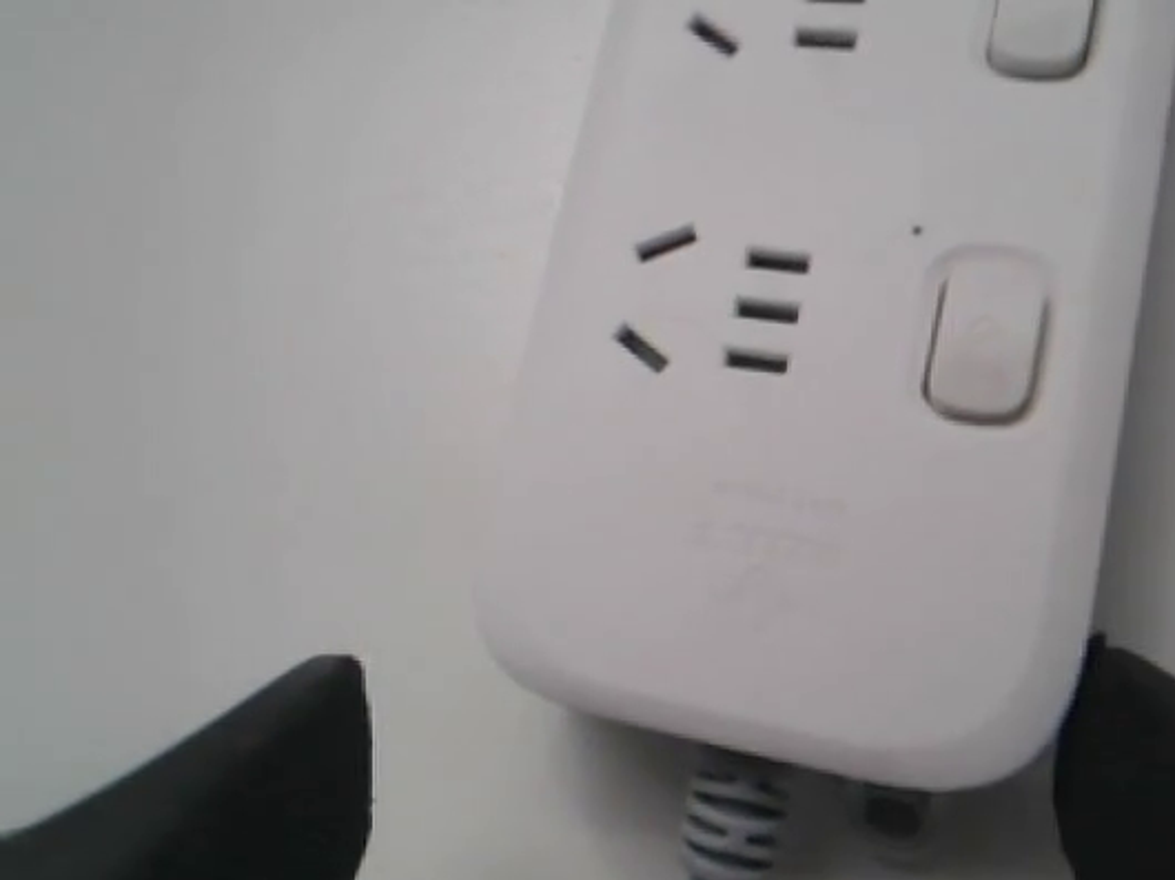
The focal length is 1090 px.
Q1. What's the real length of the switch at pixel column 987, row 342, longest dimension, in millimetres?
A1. About 18 mm, I think.

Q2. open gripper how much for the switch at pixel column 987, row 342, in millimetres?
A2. Maybe 10 mm.

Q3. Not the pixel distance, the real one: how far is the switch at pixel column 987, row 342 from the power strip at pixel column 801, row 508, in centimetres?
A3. roughly 2.6 cm

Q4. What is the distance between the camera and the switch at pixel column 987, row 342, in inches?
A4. Close to 4.4 in.

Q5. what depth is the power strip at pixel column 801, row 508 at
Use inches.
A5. About 4.4 in from the camera.

